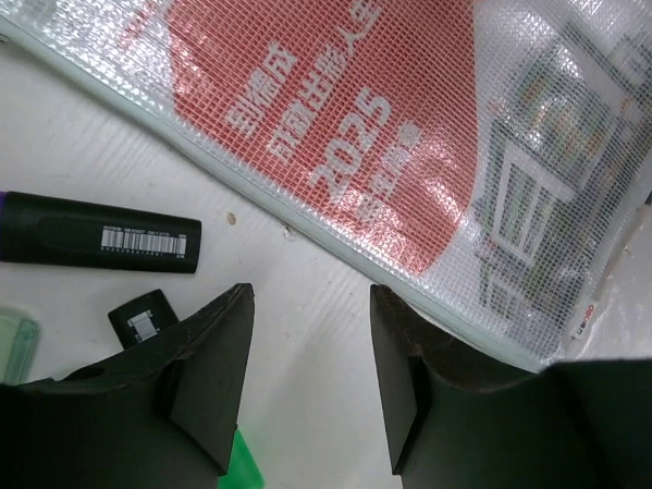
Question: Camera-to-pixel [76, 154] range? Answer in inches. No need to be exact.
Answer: Roughly 7 inches.

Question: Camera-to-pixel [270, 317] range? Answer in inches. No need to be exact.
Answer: Roughly 8 inches.

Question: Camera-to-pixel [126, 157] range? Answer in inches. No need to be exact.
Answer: Roughly 7 inches.

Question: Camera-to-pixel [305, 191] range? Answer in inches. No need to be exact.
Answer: Roughly 8 inches.

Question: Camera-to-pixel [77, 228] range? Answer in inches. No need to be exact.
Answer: Roughly 6 inches.

